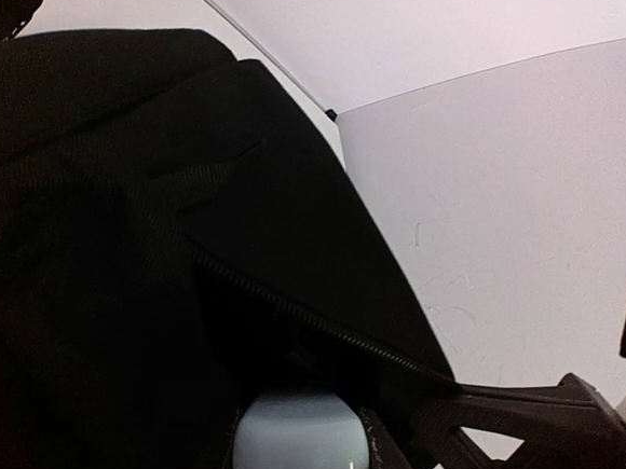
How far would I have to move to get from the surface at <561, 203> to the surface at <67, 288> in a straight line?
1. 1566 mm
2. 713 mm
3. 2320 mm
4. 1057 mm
2.
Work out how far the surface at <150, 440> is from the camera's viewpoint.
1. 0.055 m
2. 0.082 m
2.
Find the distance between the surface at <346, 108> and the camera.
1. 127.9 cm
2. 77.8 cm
2.
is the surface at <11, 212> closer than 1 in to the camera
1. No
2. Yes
1.
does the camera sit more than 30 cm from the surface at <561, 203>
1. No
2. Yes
2.
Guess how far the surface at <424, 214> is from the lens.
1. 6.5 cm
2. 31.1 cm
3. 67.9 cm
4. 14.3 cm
3.
